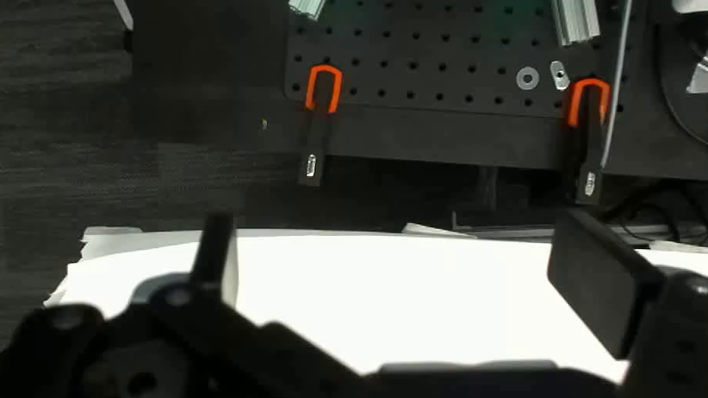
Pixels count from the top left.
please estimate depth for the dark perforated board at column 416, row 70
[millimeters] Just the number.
540
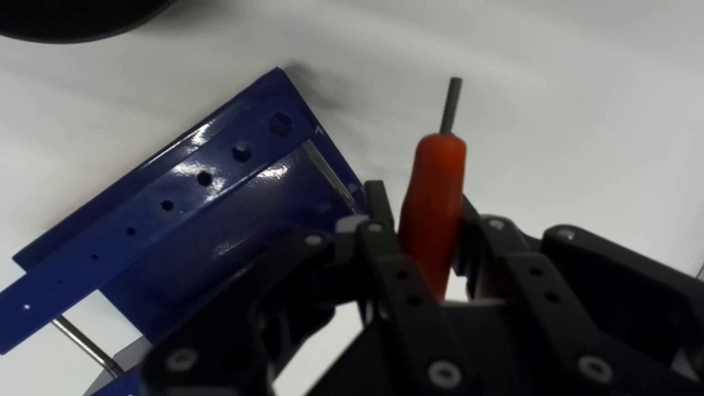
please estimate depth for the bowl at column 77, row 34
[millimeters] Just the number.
204
